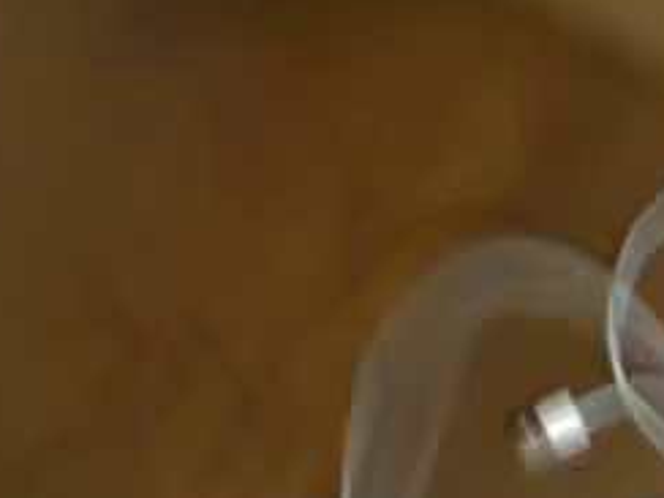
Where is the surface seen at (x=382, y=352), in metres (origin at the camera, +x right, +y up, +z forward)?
(0.020, -0.044, 0.378)

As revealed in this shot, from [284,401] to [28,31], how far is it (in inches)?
9.31

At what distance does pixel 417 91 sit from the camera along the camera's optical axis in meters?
0.399

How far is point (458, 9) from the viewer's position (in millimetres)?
402

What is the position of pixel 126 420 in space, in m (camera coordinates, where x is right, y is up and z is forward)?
(-0.095, -0.079, 0.396)

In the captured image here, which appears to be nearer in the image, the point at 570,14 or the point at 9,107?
the point at 570,14

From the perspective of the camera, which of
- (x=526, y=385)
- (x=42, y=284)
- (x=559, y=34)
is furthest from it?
(x=42, y=284)

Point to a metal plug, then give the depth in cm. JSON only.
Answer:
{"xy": [559, 431], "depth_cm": 35.6}

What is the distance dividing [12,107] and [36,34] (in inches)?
1.60

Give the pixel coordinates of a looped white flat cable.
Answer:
[352,488]

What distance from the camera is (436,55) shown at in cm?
40.0

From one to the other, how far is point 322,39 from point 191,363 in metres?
0.161

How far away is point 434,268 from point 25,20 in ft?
0.821

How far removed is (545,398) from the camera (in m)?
0.360

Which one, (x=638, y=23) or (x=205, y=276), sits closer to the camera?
(x=638, y=23)

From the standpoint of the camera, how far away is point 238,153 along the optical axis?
41.1 cm

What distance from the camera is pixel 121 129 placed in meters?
0.428

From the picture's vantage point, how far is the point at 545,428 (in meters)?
0.357

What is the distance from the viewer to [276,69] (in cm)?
41.6
